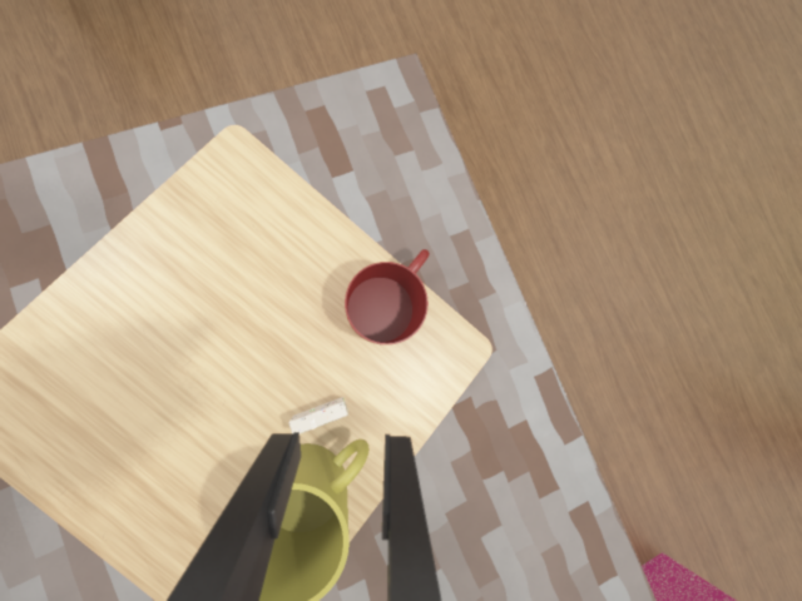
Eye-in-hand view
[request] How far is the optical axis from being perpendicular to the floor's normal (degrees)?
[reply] ~79 degrees
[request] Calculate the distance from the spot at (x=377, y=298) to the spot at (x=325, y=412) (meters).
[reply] ~0.13 m
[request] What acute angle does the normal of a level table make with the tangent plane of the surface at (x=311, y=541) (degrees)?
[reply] ~0 degrees
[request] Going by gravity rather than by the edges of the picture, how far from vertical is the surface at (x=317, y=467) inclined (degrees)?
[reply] ~0 degrees
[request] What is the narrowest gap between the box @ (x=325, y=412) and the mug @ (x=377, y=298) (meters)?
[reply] ~0.06 m
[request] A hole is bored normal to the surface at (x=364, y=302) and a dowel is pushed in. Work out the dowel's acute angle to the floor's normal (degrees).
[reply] ~0 degrees
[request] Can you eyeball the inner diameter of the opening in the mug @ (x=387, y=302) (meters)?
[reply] ~0.07 m
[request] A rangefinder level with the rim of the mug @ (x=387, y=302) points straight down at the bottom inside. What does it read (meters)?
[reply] ~0.06 m
